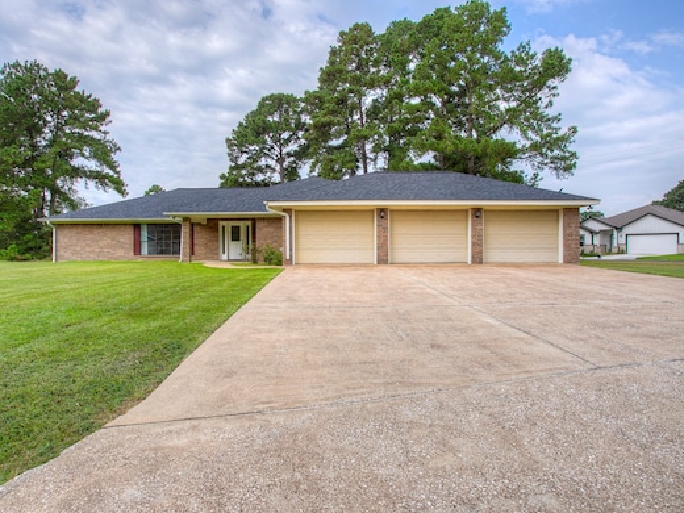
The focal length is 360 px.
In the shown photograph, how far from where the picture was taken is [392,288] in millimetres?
8019

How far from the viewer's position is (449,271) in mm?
11398

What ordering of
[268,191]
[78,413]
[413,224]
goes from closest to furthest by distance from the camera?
[78,413], [413,224], [268,191]

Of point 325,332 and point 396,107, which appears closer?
point 325,332

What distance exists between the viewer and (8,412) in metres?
2.39

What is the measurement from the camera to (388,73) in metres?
25.6

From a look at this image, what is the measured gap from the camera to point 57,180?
23.7 m

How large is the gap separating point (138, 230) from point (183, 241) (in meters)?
2.72

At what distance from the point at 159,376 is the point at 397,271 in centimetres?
906

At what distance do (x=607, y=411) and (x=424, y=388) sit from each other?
1.20m

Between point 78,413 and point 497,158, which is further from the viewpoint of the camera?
point 497,158

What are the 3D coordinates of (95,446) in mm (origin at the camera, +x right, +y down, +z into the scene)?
(-1430, 1100, 2052)

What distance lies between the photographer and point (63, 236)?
17.6 metres

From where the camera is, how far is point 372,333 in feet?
14.9

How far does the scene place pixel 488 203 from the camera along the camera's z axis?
44.2 ft

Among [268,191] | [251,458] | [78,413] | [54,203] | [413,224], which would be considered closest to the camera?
[251,458]

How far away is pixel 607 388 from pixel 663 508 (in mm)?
1435

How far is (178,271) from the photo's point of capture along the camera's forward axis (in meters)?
11.1

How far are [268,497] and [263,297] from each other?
5.34 meters

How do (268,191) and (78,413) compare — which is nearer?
(78,413)

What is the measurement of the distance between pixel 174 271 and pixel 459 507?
11.1m

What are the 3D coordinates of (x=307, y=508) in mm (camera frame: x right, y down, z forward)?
(-156, 1098, 1590)

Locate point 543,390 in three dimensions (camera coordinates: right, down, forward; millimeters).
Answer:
(1551, 1032, 2897)
